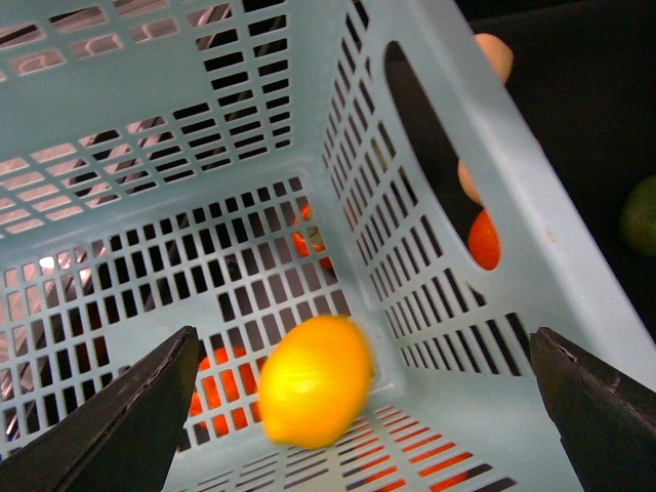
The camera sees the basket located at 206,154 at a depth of 30.6 centimetres.
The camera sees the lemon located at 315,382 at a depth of 23.4 centimetres.
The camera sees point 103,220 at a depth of 31.6 centimetres.
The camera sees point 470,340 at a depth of 19.0 centimetres.
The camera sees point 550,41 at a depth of 49.7 centimetres.
